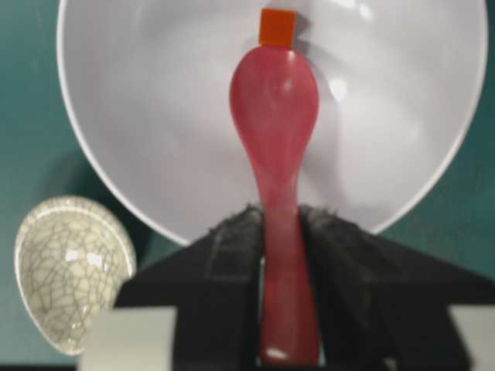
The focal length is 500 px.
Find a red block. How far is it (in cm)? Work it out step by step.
Location: (278, 26)
Opposite edges: (260, 26), (294, 30)
Span in pixels = sqrt((294 - 260)^2 + (30 - 26)^2) = 34 px
Actual span: about 1.4 cm
Distance from the camera = focal length * actual span / span in pixels = 500 * 1.4 / 34 = 20.6 cm
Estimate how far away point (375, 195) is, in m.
0.206
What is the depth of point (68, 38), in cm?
18.4
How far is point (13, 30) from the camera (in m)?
0.246
